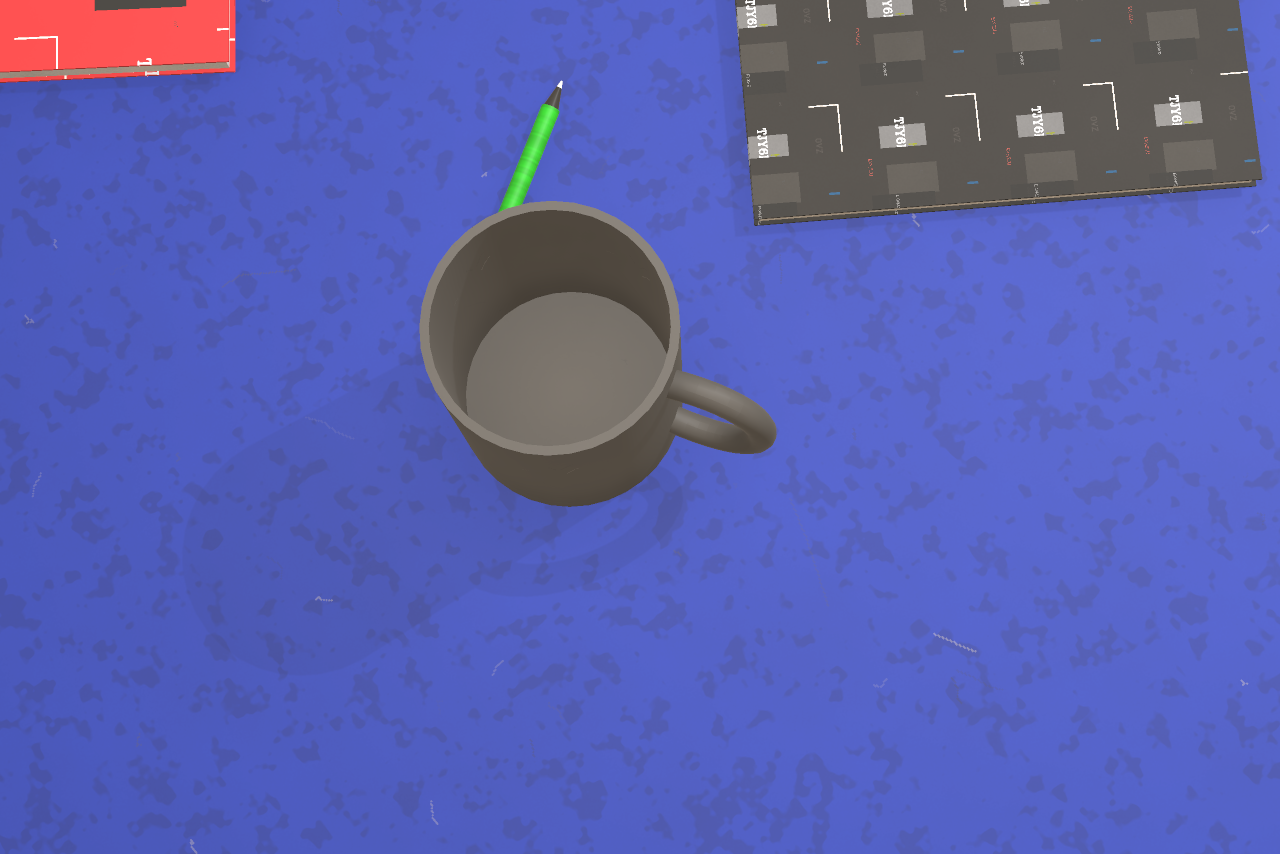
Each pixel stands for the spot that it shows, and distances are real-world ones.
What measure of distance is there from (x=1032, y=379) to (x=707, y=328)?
121mm

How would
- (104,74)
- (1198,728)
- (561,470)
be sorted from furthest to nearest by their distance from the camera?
1. (104,74)
2. (1198,728)
3. (561,470)

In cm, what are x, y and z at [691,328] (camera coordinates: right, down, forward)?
(1.9, -3.7, 77.9)

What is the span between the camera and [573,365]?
0.774 metres

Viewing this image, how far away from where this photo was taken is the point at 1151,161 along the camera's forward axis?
776 millimetres

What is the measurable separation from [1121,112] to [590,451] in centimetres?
25.9

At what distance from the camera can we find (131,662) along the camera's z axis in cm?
76.3

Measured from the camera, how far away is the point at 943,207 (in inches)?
30.87

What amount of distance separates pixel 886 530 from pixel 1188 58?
0.211 m

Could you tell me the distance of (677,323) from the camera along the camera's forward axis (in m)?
0.666

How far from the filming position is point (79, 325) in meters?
0.786

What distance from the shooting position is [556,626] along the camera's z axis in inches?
29.95

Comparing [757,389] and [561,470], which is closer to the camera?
[561,470]

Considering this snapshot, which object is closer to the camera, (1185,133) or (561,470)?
(561,470)

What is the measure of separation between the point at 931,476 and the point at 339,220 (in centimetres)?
24.1

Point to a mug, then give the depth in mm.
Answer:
(569, 356), 775 mm

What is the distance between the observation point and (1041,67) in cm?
78.4

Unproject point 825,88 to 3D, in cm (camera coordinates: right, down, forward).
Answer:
(6.9, -12.7, 78.5)
